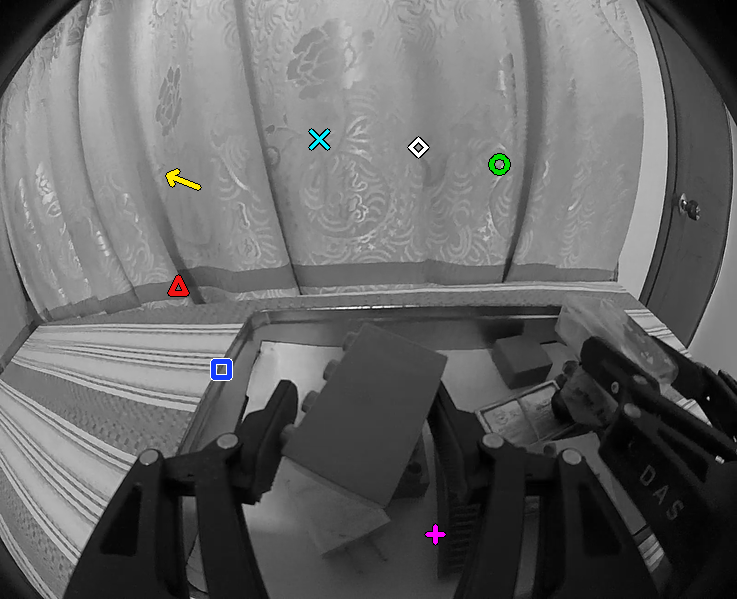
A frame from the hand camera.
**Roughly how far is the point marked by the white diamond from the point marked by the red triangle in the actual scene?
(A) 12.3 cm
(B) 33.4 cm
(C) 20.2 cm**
B

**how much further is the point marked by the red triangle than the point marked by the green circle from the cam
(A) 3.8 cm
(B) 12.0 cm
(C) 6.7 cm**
C

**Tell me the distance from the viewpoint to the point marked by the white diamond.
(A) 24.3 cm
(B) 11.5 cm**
A

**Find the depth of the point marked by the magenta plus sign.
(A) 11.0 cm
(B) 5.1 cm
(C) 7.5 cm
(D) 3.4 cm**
A

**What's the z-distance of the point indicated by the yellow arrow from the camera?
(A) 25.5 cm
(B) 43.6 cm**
A

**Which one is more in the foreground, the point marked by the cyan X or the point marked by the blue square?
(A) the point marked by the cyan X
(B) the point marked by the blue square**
B

